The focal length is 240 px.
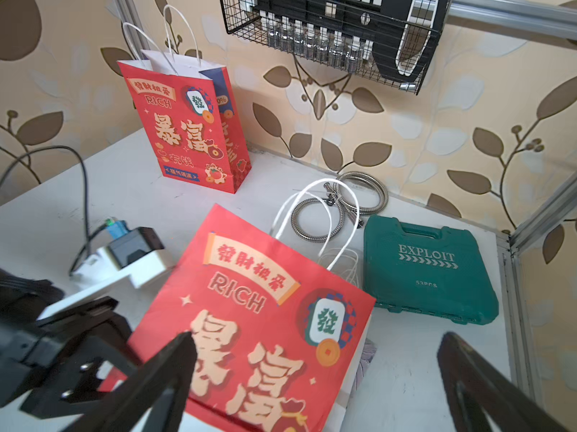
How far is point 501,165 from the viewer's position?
52.5 centimetres

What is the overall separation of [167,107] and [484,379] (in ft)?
2.07

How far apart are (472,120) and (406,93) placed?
158mm

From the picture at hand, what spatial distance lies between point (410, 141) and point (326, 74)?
25.9 centimetres

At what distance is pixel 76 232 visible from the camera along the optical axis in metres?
0.59

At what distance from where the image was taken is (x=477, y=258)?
0.47 m

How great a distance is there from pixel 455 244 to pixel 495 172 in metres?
0.22

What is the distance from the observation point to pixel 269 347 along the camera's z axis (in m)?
0.26

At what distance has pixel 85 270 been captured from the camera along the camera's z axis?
251 mm

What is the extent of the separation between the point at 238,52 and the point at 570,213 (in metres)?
0.78

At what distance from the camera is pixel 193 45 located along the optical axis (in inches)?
26.20

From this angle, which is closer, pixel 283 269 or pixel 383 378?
pixel 283 269

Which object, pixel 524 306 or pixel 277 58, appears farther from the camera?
pixel 277 58

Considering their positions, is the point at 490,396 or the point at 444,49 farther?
the point at 444,49

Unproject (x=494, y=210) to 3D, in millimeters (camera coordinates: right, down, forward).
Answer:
(562, -14, 597)

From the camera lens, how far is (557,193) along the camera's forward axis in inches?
16.25

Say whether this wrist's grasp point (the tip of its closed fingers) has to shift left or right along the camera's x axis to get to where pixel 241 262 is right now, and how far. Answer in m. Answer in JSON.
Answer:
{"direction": "left", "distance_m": 0.060}

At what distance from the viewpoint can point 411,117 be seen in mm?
549

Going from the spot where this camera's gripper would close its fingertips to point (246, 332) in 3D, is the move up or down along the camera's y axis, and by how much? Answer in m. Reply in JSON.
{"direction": "down", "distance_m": 0.064}

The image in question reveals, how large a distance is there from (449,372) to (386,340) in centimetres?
38.4

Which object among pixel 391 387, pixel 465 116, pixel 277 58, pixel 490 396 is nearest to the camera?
pixel 490 396

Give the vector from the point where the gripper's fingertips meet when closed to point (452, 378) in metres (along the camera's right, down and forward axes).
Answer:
(0.048, 0.007, -0.012)

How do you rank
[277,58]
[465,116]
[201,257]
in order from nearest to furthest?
[201,257] → [465,116] → [277,58]

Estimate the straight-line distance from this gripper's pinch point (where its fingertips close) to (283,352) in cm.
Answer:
18.9

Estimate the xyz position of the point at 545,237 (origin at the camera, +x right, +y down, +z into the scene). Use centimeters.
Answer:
(50.9, 4.0, 42.2)

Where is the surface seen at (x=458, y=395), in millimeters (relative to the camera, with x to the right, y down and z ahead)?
(60, 59, 80)

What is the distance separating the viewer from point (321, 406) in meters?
0.26
